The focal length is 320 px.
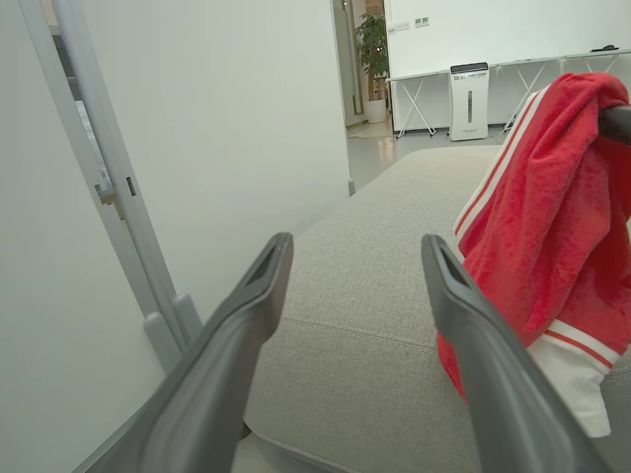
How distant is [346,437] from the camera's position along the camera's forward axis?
0.385 meters

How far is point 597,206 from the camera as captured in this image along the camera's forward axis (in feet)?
0.548

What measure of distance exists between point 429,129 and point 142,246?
3.387m

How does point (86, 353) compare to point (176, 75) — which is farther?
point (176, 75)

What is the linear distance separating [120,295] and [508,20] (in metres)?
3.278

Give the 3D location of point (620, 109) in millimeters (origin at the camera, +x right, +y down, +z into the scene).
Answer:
(172, -72, 159)

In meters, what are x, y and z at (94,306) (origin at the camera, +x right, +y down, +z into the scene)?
(-0.356, 0.113, 0.553)

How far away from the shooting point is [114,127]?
556 millimetres

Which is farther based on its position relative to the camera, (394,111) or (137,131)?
(394,111)

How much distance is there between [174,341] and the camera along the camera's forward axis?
2.203 feet

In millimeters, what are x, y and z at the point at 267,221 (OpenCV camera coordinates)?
(-130, -41, 909)

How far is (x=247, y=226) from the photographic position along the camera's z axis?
0.845m

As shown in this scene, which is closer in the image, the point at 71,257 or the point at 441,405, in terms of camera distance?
the point at 441,405

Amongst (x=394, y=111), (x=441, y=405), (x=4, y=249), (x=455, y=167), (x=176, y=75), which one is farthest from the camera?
(x=394, y=111)

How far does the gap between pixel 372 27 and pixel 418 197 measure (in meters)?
4.061

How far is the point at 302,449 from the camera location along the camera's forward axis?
1.478 feet

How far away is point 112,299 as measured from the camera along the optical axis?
1.888ft

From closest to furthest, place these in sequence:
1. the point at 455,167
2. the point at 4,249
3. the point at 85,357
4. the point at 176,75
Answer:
the point at 4,249 → the point at 85,357 → the point at 176,75 → the point at 455,167

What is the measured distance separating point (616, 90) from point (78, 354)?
71.1cm

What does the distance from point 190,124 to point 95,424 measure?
0.564m

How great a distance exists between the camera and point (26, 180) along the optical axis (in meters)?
0.462

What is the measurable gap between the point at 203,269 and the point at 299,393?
0.418m

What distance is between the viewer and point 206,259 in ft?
2.422
